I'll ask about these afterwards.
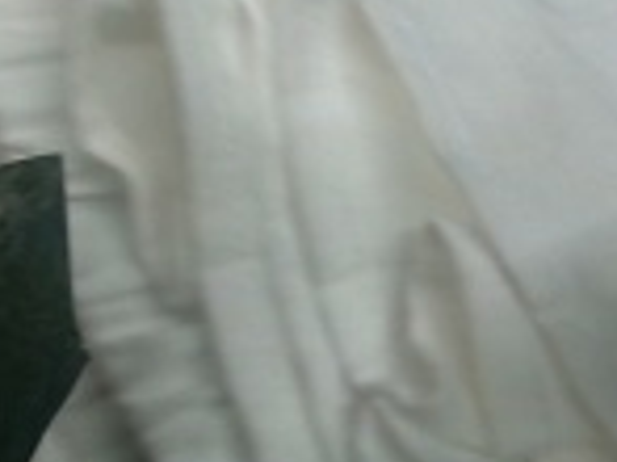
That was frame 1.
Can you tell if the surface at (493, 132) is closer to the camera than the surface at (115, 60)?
No
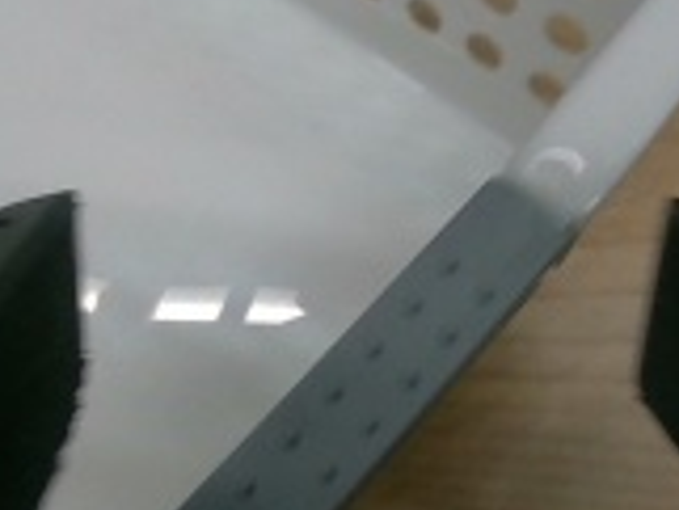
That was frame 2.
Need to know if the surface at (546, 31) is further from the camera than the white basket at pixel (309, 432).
Yes
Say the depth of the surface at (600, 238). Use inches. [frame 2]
Approx. 7.4 inches
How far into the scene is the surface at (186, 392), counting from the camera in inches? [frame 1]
Approx. 4.3 inches
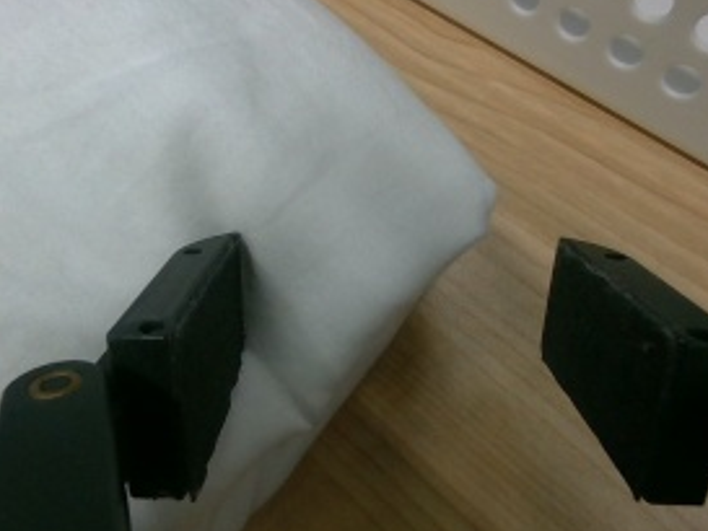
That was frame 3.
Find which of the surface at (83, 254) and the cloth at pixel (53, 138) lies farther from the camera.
The cloth at pixel (53, 138)
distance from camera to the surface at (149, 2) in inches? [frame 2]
Approx. 8.7 inches
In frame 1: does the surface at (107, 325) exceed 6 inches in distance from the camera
No
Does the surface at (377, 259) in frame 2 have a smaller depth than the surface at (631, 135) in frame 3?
No
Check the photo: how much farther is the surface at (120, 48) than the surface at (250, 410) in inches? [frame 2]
Approx. 1.6 inches
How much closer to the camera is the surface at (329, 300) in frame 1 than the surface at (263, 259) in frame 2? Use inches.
2.8 inches
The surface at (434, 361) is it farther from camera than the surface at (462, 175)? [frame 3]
Yes
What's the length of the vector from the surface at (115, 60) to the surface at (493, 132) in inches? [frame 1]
Approx. 2.4 inches
